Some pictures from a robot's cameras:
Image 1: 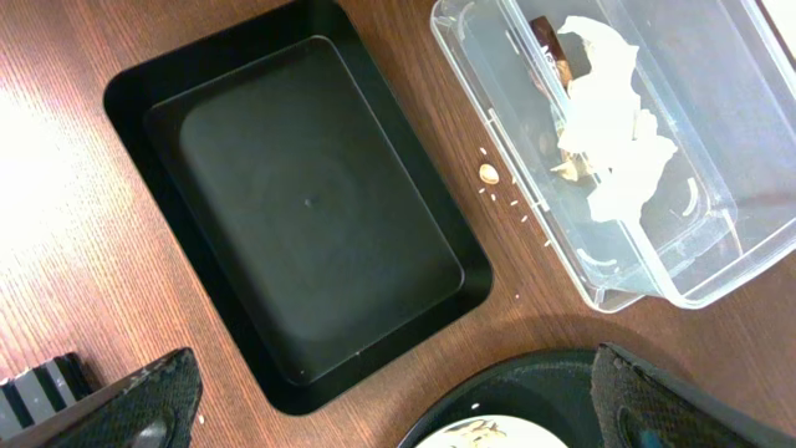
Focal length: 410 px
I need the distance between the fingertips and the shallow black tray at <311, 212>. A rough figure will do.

Approximately 25 centimeters.

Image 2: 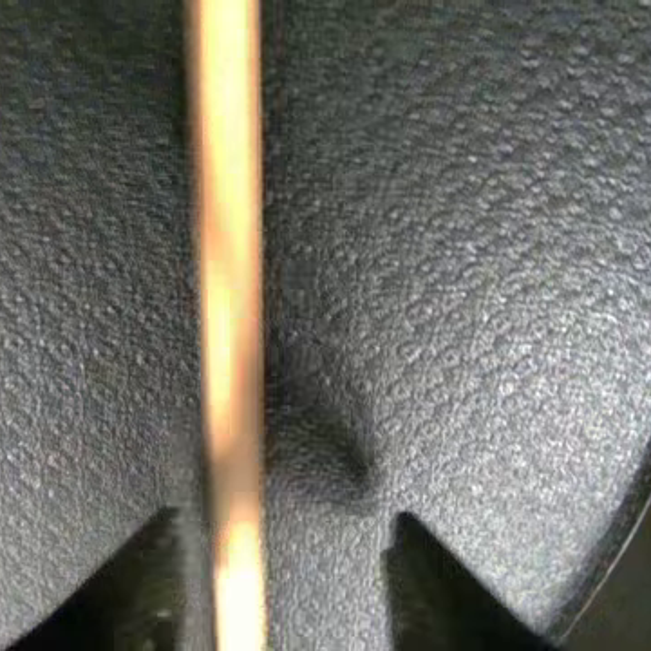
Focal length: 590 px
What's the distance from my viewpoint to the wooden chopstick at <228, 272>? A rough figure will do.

Approximately 8 centimeters.

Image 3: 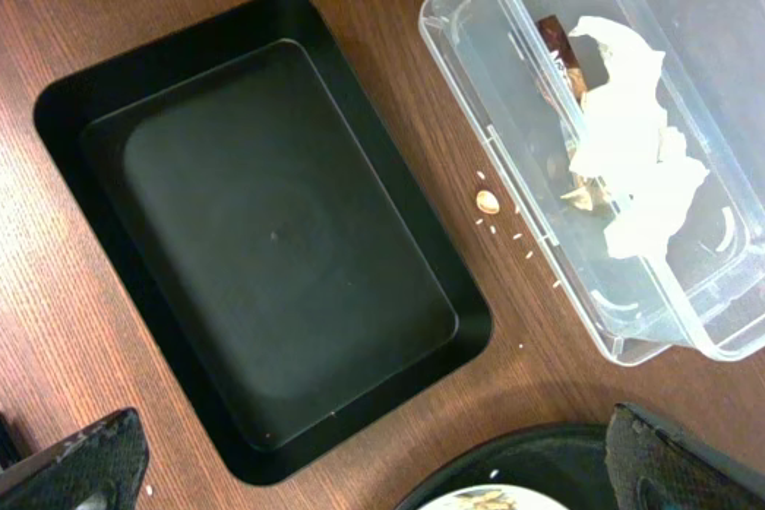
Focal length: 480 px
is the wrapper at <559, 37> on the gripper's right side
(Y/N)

Y.

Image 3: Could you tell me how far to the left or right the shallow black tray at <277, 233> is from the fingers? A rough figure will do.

Left: 7 centimeters.

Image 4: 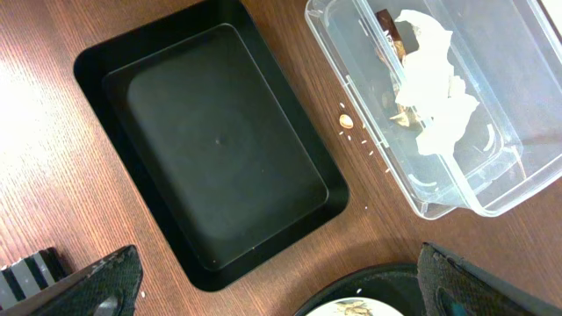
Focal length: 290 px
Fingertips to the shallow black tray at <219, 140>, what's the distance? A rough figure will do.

Approximately 25 centimeters.

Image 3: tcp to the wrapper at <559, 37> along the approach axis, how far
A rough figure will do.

Approximately 33 centimeters.

